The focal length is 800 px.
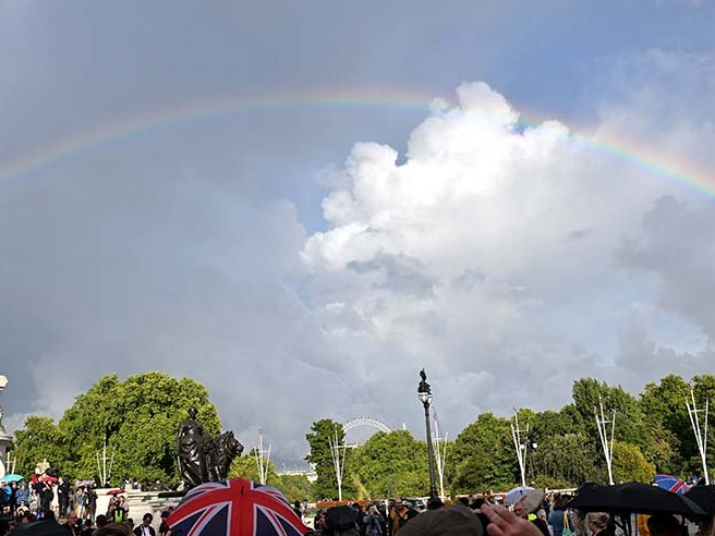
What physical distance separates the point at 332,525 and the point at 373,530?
1347 cm

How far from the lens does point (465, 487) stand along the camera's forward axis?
70.4 meters

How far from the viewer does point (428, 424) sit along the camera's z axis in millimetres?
26011

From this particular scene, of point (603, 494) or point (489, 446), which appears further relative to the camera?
point (489, 446)

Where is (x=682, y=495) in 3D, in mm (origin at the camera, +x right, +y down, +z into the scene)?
(2778, 1954, 6993)

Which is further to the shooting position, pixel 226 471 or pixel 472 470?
pixel 472 470

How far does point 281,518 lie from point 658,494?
3.13 m

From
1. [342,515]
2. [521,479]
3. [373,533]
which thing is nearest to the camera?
[342,515]

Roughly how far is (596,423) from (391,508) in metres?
59.7

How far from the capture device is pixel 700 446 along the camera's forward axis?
198ft

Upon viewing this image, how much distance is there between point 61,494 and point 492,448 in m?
52.8

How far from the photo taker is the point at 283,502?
6.20 metres

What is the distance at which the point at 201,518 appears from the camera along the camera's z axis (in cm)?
583

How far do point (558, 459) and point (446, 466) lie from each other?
1545 cm

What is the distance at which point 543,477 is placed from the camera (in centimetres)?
6554

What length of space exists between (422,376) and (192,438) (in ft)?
29.6

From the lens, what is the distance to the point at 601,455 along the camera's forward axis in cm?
6832

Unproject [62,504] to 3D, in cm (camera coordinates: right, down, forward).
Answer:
(-1227, 988, 3233)

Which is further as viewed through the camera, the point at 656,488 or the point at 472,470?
the point at 472,470

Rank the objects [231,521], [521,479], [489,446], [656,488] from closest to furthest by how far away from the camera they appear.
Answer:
[231,521]
[656,488]
[521,479]
[489,446]

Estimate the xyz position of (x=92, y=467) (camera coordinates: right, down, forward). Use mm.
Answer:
(-22916, 17290, 67221)

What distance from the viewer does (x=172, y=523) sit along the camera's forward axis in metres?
6.02

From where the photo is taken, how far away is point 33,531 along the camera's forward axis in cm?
498
